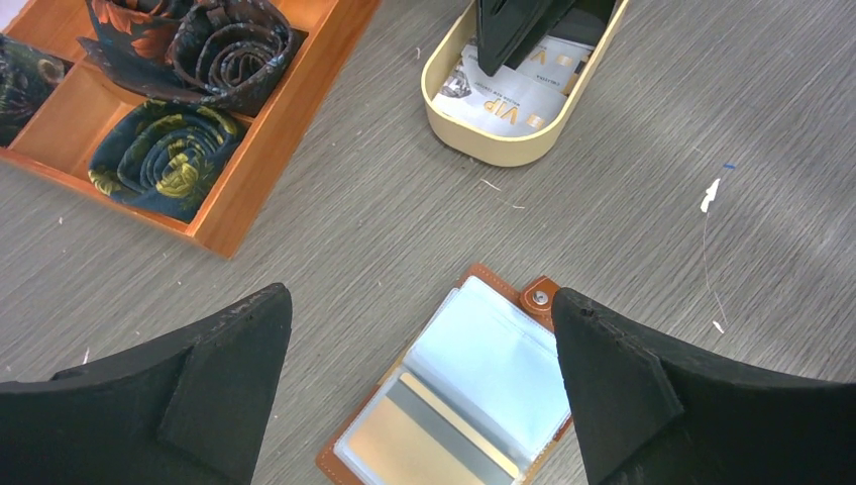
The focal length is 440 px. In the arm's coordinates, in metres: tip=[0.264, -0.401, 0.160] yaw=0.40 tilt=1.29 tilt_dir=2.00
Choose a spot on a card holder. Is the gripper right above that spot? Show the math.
Card holder: at (474, 389)
Spot straight below the gripper: (443, 358)
Offset right in the image ≈ 0.019 m
Offset up in the image ≈ -0.018 m
Image right, in the arm's axes = (cos(yaw), sin(yaw)) = (cos(0.40), sin(0.40)) = (0.921, 0.389)
Image up, in the arm's axes = (-sin(yaw), cos(yaw)) = (-0.389, 0.921)
Move = offset right · image right + offset up · image up = 0.019 · (0.921, 0.389) + (-0.018) · (-0.389, 0.921) = (0.025, -0.009) m
New position = tip + move = (0.264, -0.401) + (0.025, -0.009) = (0.289, -0.410) m
Length of the move = √(0.025² + (-0.009)²) = 0.027 m
Lined up (within 0.02 m)? 0.027 ≥ 0.02, so no
